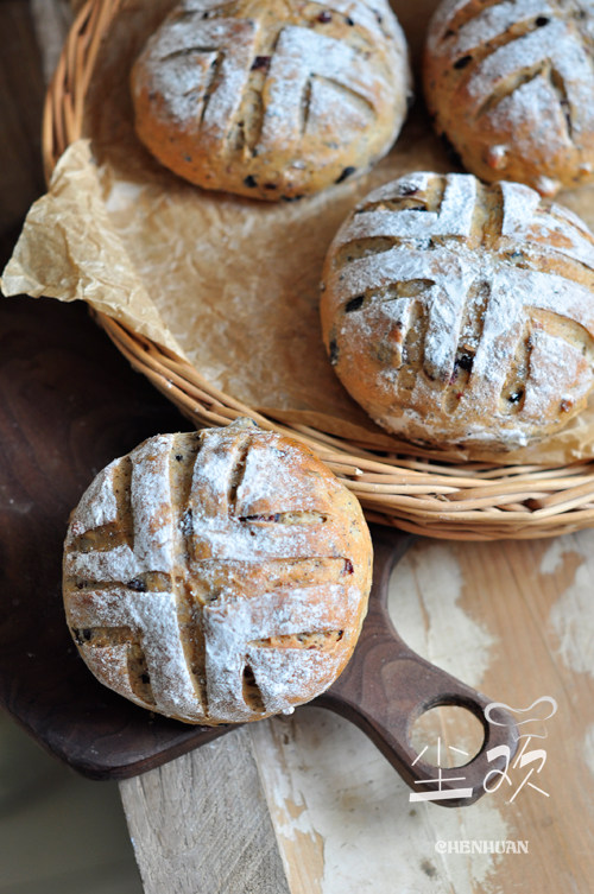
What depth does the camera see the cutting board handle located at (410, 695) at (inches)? 20.1 in
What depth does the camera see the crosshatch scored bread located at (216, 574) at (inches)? 18.4 in
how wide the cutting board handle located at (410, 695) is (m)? 0.045 m
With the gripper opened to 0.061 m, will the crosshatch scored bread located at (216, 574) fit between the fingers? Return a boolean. false
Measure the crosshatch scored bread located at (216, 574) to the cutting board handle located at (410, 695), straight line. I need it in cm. 10.4 cm
